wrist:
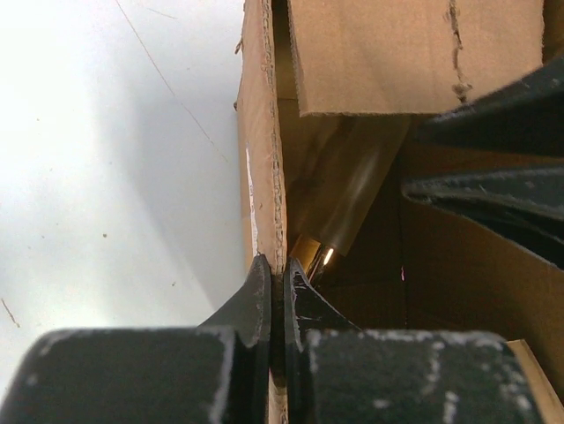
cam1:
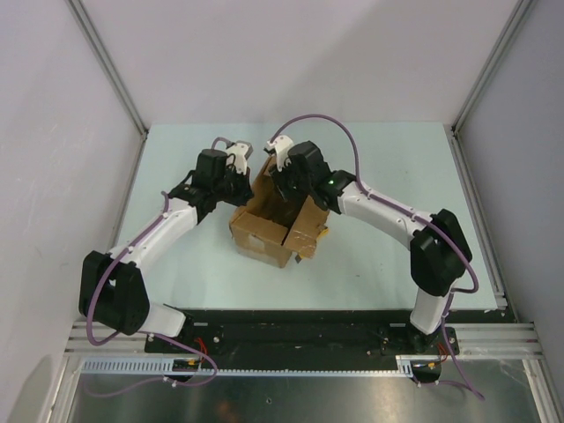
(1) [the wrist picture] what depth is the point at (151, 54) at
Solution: 27.9 cm.
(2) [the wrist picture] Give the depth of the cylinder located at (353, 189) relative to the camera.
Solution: 25.7 cm.
